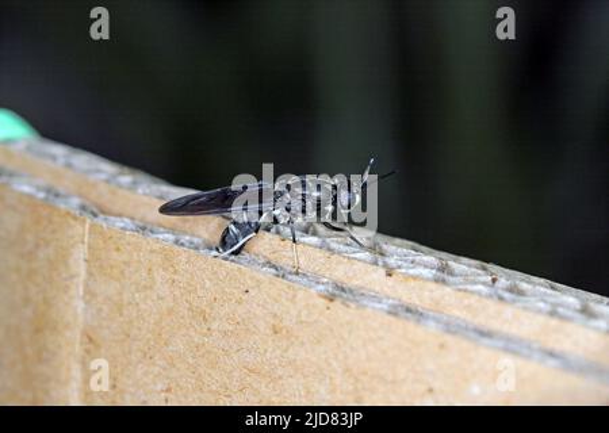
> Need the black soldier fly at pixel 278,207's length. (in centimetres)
2.2cm
